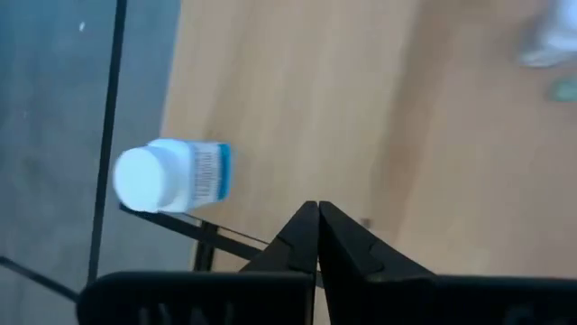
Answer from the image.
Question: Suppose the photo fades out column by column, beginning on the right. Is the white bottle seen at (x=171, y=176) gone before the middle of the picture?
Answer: no

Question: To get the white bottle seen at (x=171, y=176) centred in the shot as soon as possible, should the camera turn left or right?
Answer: left

